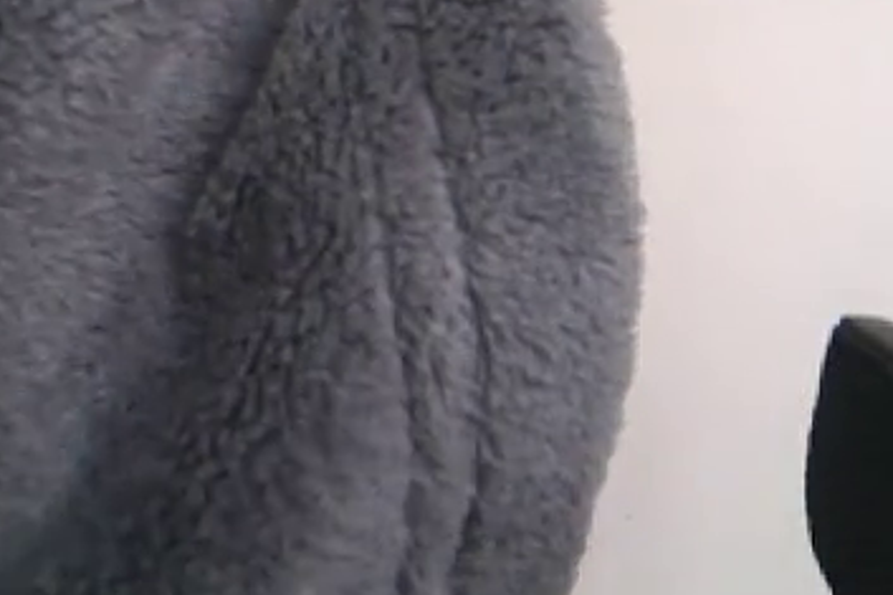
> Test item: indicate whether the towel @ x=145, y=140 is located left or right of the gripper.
left
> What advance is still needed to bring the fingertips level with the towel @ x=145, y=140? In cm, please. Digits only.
2.1
